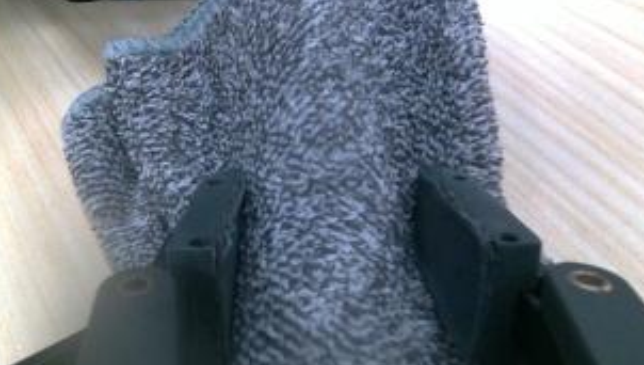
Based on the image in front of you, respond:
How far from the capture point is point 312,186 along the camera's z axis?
89 millimetres

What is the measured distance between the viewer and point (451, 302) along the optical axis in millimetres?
82

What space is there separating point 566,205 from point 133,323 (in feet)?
0.355

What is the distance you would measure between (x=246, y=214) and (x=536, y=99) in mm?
96

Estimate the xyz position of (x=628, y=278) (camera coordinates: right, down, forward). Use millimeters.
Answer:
(71, 22, 113)

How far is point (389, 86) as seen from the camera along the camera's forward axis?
0.328ft

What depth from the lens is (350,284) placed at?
0.267 ft

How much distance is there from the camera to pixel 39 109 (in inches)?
5.61

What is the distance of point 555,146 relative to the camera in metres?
0.131

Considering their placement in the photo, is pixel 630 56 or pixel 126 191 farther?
pixel 630 56

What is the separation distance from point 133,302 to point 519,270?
5.6cm

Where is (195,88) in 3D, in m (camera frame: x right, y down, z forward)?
(-0.029, -0.021, 0.103)

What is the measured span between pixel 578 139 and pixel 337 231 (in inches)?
3.34

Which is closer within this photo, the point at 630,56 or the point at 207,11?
the point at 207,11

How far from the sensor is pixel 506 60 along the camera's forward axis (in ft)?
0.483

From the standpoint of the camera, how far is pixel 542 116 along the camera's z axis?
13.6cm

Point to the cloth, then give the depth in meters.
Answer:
(320,82), 0.096 meters

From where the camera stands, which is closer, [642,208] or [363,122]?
[363,122]
